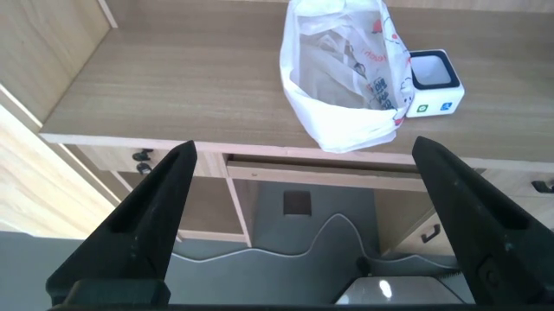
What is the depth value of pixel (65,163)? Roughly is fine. 541 mm
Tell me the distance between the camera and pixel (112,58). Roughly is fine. 567 mm
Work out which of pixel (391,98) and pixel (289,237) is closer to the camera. pixel (391,98)
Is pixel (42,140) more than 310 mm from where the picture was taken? yes
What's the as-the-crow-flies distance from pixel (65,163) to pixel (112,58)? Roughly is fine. 225 mm
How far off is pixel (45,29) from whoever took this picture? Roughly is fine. 470 mm
